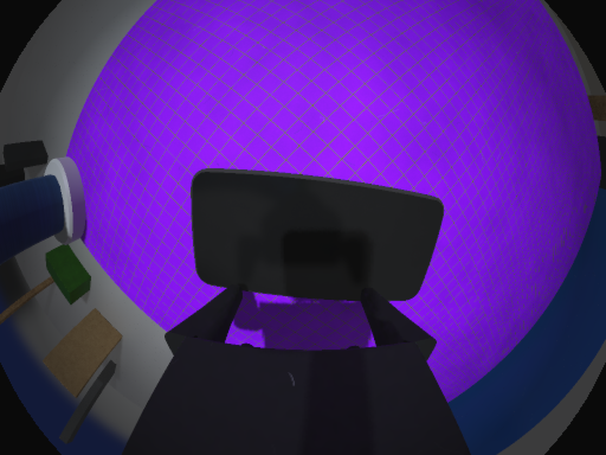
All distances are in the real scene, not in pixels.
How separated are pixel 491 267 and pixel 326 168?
0.18 m

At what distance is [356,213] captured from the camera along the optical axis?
0.11 meters

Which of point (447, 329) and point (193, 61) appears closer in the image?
point (193, 61)

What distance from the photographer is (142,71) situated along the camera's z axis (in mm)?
87

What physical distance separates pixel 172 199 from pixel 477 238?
0.753ft

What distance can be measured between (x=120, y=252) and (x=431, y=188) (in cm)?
24.7

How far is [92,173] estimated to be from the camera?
107mm

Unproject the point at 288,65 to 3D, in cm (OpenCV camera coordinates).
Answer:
(-0.9, -9.3, 9.3)

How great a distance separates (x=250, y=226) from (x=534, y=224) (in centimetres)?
28.2

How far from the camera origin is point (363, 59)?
91mm

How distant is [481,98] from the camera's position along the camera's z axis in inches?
3.62

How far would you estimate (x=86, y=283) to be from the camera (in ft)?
2.84

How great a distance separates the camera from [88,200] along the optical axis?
0.375 feet

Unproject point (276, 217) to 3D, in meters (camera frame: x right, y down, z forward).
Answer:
(-0.015, -0.005, 0.112)

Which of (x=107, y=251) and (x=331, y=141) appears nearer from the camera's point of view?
(x=331, y=141)

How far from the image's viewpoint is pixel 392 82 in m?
0.10
